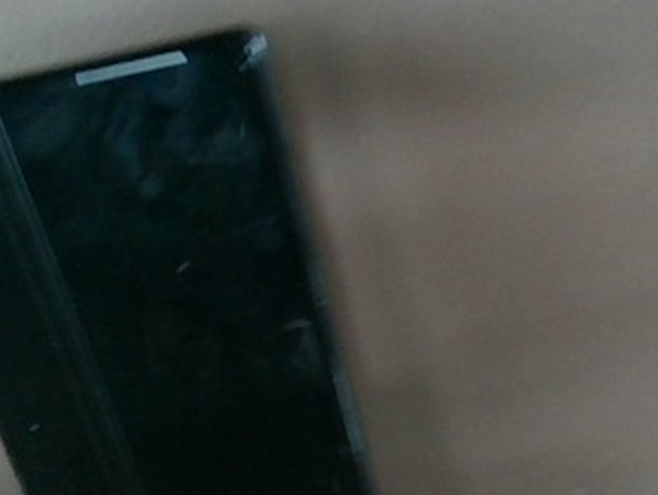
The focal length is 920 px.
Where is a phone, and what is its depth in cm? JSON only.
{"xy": [107, 216], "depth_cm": 16.3}
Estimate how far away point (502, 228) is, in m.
0.186
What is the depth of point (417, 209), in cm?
18.4
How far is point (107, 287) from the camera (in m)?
0.168
